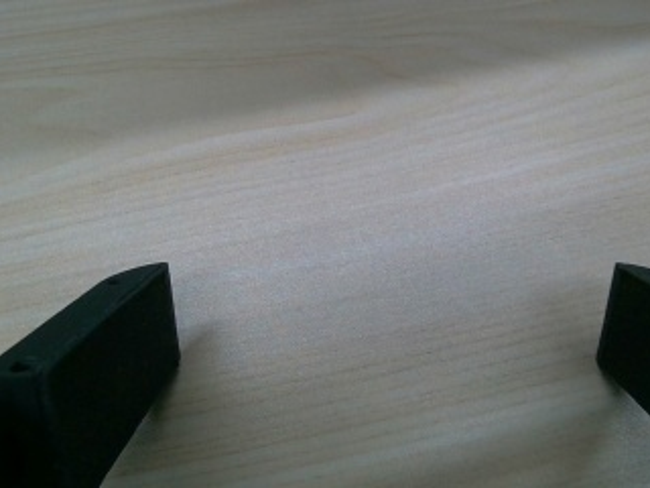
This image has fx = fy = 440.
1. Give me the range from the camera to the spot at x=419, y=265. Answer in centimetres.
Roughly 14.1 centimetres.
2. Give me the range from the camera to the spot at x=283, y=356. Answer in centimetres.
Roughly 13.1 centimetres.
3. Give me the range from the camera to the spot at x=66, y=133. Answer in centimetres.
Roughly 17.1 centimetres.
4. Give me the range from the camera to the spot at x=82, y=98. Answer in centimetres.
Roughly 17.9 centimetres.
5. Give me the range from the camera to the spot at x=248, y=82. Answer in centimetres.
Roughly 17.9 centimetres.
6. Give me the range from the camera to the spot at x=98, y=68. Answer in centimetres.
Roughly 18.6 centimetres.
